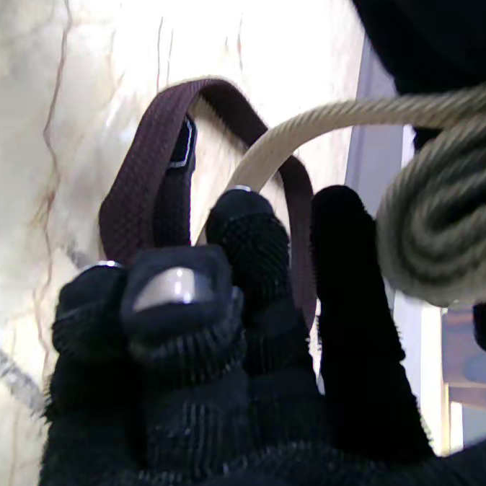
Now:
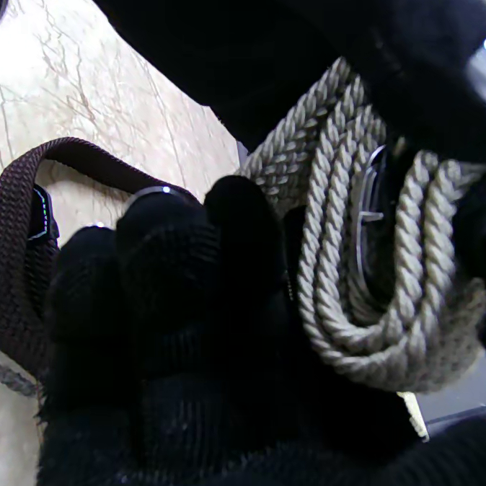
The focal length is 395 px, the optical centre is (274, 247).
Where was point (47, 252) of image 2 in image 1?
[181, 183]
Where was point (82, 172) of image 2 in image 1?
[219, 116]
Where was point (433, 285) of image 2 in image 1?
moved
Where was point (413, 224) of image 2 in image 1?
moved
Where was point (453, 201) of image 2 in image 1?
moved
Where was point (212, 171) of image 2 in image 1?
[325, 152]
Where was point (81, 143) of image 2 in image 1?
[231, 88]
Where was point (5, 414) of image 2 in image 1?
hidden
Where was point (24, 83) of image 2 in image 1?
[195, 12]
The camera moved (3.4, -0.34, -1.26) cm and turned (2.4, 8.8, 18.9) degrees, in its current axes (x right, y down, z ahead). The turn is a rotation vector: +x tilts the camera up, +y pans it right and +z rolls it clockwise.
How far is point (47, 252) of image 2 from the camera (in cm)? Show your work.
Same point in image 1: (181, 183)
Lens distortion: small
Without the rotation = (181, 183) rotated by (-2.4, -8.8, -18.9) degrees = (102, 242)
Parallax in x = 102 - 47 = 55 px
Pixels from centre = 102 - 274 = -172 px
Depth = (focal length * move right - pixels from centre * move ahead) / parallax = (395 * 3.4 - (-172) * (-1.26)) / 55 = (1343 - 216.72) / 55 = 1126.28 / 55 = 20.5 cm
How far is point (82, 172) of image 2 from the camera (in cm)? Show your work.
Same point in image 1: (219, 116)
Lens distortion: small
Without the rotation = (219, 116) rotated by (-2.4, -8.8, -18.9) degrees = (119, 164)
Parallax in x = 119 - 82 = 37 px
Pixels from centre = 119 - 274 = -155 px
Depth = (focal length * move right - pixels from centre * move ahead) / parallax = (395 * 3.4 - (-155) * (-1.26)) / 37 = (1343 - 195.3) / 37 = 1147.7 / 37 = 31.0 cm
